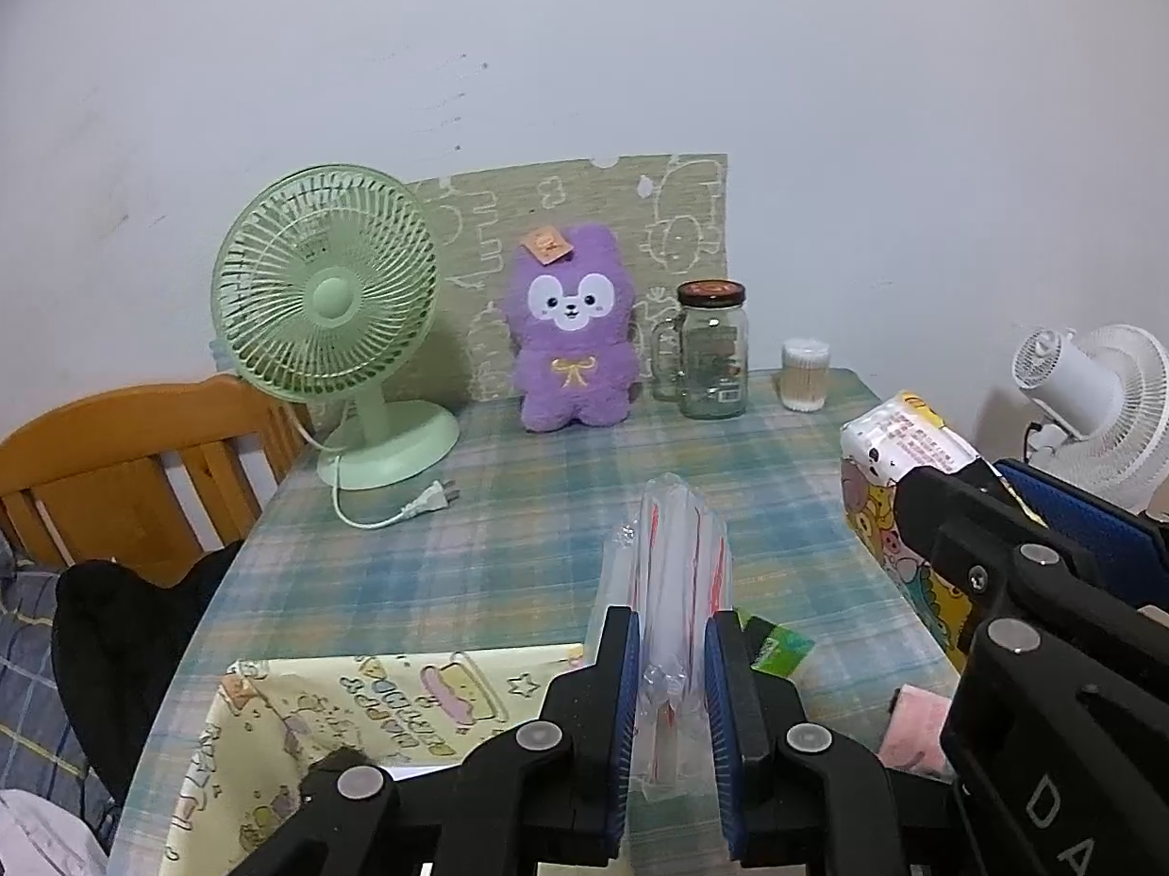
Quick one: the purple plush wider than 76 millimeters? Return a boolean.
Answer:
true
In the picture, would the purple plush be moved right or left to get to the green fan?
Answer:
left
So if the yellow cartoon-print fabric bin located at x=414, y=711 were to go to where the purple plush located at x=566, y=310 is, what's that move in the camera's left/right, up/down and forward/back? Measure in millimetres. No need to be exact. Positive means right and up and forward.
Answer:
(+21, +285, +327)
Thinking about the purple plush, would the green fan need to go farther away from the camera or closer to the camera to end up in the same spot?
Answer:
farther
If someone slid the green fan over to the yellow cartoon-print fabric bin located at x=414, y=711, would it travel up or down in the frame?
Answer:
down
